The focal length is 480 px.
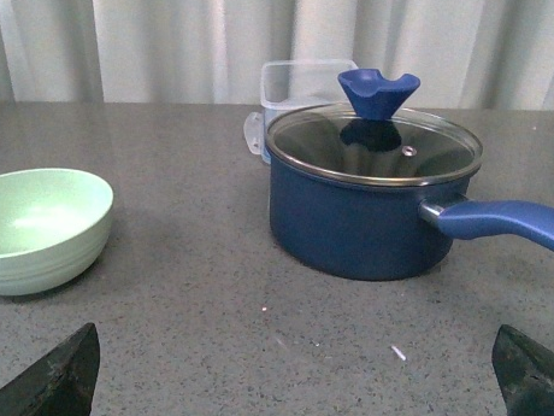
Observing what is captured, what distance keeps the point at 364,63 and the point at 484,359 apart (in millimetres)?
555

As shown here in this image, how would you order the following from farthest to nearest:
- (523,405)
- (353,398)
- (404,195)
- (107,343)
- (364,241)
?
(364,241)
(404,195)
(107,343)
(353,398)
(523,405)

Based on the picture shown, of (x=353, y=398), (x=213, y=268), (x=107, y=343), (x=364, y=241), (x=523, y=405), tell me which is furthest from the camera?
(x=213, y=268)

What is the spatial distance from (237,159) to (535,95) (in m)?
0.508

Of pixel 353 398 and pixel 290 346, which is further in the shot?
pixel 290 346

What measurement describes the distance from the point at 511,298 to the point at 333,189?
0.158 m

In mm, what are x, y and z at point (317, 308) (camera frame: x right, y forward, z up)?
(29, 345, -72)

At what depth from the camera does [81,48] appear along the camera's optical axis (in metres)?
0.769

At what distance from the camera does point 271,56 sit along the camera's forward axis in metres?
0.750

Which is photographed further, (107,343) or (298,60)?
(298,60)

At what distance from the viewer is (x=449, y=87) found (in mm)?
771

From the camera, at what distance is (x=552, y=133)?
2.269 feet

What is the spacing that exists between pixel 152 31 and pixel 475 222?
0.603 meters

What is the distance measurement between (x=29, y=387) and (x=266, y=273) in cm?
30.8

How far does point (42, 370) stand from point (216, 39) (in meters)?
0.721

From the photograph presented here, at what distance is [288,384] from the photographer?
0.924 ft

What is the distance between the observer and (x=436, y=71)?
0.761 metres

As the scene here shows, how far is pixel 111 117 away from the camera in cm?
70.6

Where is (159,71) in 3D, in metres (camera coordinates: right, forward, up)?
(-0.189, 0.768, 0.218)

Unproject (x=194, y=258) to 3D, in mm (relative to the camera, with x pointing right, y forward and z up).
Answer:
(-69, 393, -42)

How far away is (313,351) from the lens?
1.003ft

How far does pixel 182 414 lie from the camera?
0.259 m

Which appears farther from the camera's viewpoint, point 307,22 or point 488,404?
point 307,22
